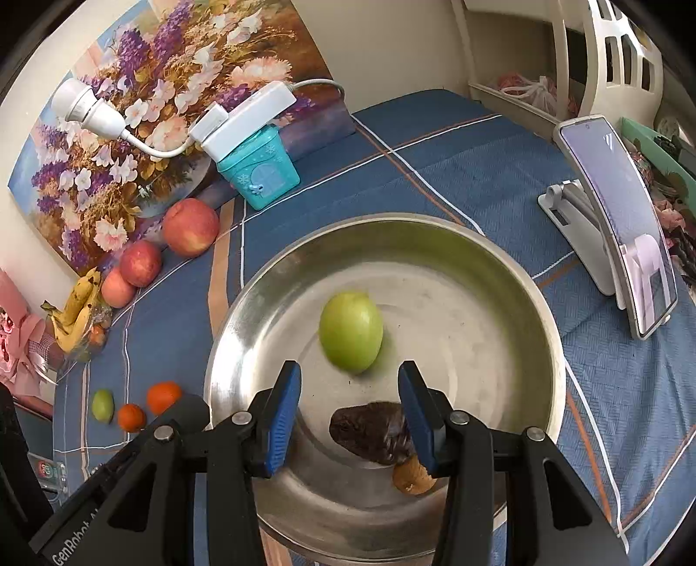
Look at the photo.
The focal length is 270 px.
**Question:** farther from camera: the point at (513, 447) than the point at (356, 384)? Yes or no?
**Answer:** No

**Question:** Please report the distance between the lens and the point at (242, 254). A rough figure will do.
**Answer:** The depth is 269 millimeters.

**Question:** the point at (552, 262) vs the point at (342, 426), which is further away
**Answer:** The point at (552, 262), I'd say.

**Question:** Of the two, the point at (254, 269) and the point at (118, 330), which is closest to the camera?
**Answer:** Looks like the point at (254, 269).

